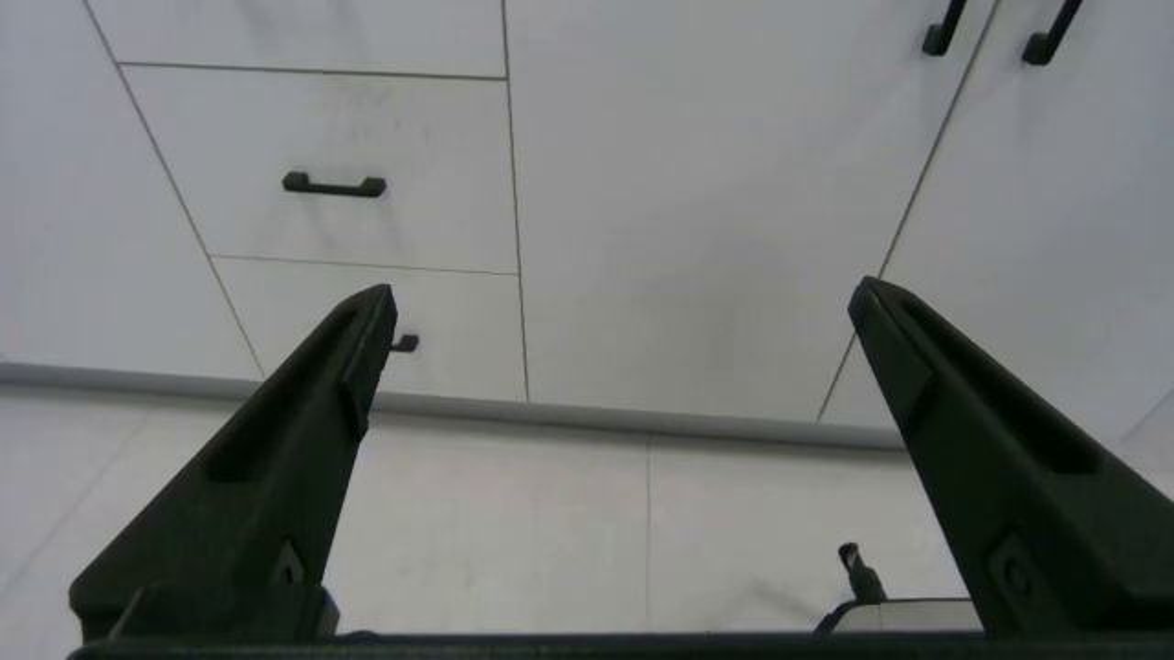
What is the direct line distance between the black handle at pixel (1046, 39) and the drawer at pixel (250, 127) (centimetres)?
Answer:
71.0
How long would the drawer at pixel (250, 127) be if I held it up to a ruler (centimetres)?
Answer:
36.9
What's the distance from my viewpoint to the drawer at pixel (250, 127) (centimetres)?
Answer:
59.4
